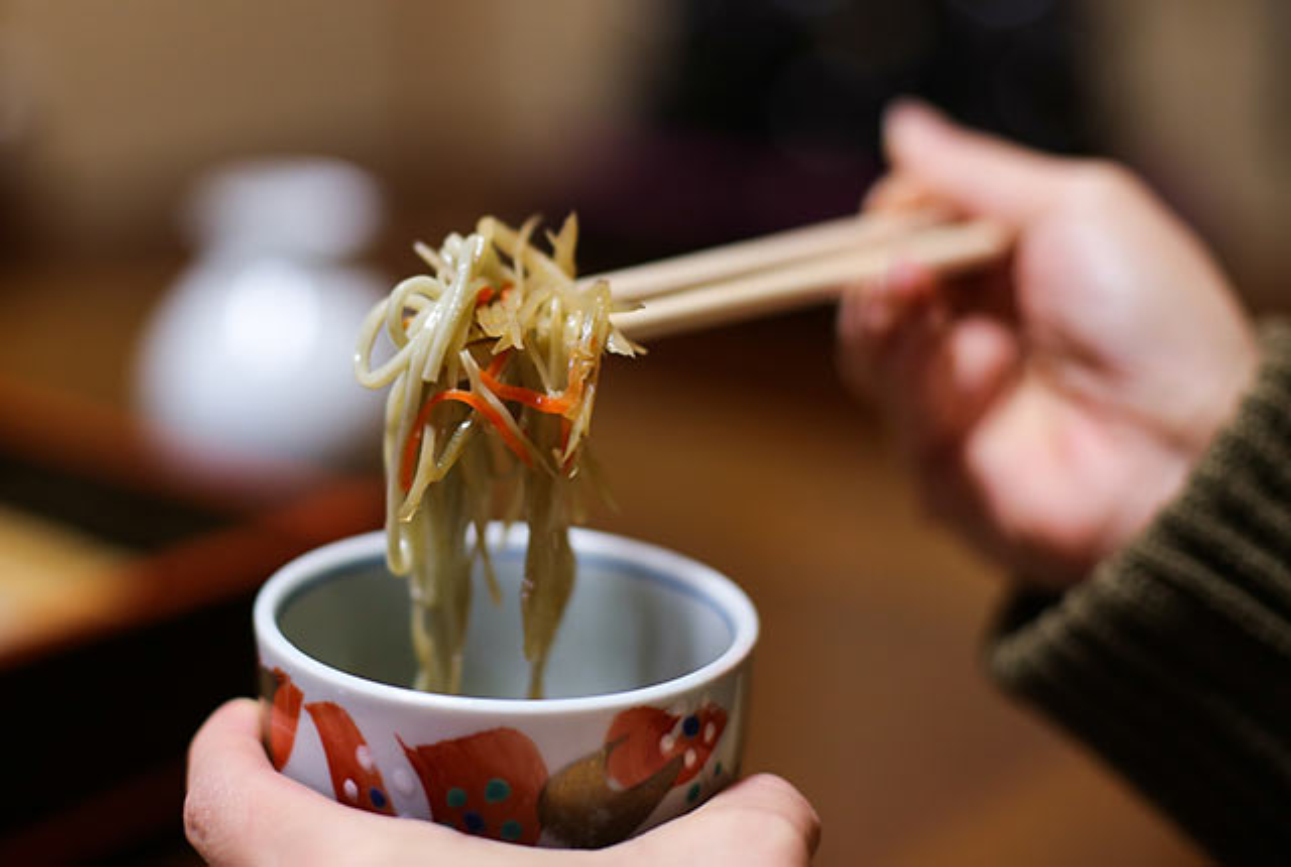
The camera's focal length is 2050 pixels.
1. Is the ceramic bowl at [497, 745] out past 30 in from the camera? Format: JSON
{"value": false}
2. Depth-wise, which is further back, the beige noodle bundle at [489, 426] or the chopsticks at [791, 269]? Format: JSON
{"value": "chopsticks"}
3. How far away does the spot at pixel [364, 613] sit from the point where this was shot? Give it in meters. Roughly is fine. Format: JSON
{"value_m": 0.43}
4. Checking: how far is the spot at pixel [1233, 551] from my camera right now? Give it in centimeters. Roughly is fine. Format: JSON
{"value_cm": 54}
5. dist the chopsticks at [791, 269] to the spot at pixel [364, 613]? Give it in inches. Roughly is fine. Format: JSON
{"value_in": 7}
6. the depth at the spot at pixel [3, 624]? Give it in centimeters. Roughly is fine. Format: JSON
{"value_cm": 58}
